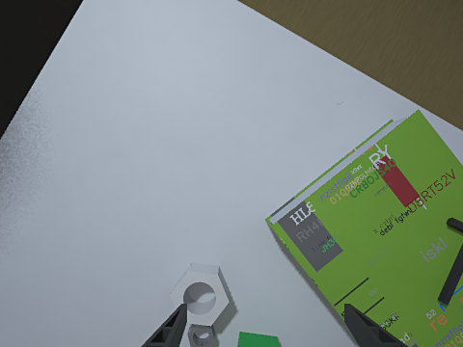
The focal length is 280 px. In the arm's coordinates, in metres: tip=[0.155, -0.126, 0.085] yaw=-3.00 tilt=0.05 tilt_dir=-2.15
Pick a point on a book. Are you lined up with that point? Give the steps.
Book: at (410, 246)
Where the gripper would land: (248, 245)
Offset right in the picture: about 0.113 m
Offset up in the picture: about 0.007 m
Picture right, in the arm's axes = (cos(yaw), sin(yaw)) = (cos(-3.00), sin(-3.00)) = (-0.990, -0.141)
Picture up, in the arm's axes = (-sin(yaw), cos(yaw)) = (0.141, -0.990)
Move = offset right * picture right + offset up * picture up = 0.113 * (-0.990, -0.141) + 0.007 * (0.141, -0.990) = (-0.111, -0.023) m
Goal = tip + move = (0.155, -0.126) + (-0.111, -0.023) = (0.044, -0.149) m
Distance to move = sqrt((-0.111)^2 + (-0.023)^2) = 0.113 m
Lined up (within 0.02 m)? 0.113 >= 0.02, so no
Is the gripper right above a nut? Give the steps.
Nut: at (198, 307)
Where the gripper would land: (248, 245)
Offset right in the picture: about -0.041 m
Offset up in the picture: about -0.046 m
Picture right, in the arm's axes = (cos(yaw), sin(yaw)) = (cos(-3.00), sin(-3.00)) = (-0.990, -0.141)
Picture up, in the arm's axes = (-sin(yaw), cos(yaw)) = (0.141, -0.990)
Move = offset right * picture right + offset up * picture up = -0.041 * (-0.990, -0.141) + (-0.046) * (0.141, -0.990) = (0.034, 0.051) m
Goal = tip + move = (0.155, -0.126) + (0.034, 0.051) = (0.189, -0.075) m
Distance to move = sqrt(0.034^2 + 0.051^2) = 0.061 m
Lined up (within 0.02 m)? 0.061 >= 0.02, so no
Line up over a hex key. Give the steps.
Hex key: at (460, 257)
Where the gripper would land: (248, 245)
Offset right in the picture: about 0.145 m
Offset up in the picture: about -0.001 m
Picture right, in the arm's axes = (cos(yaw), sin(yaw)) = (cos(-3.00), sin(-3.00)) = (-0.990, -0.141)
Picture up, in the arm's axes = (-sin(yaw), cos(yaw)) = (0.141, -0.990)
Move = offset right * picture right + offset up * picture up = 0.145 * (-0.990, -0.141) + (-0.001) * (0.141, -0.990) = (-0.144, -0.019) m
Goal = tip + move = (0.155, -0.126) + (-0.144, -0.019) = (0.011, -0.145) m
Distance to move = sqrt((-0.144)^2 + (-0.019)^2) = 0.145 m
Already lined up (within 0.02 m)? 0.145 >= 0.02, so no
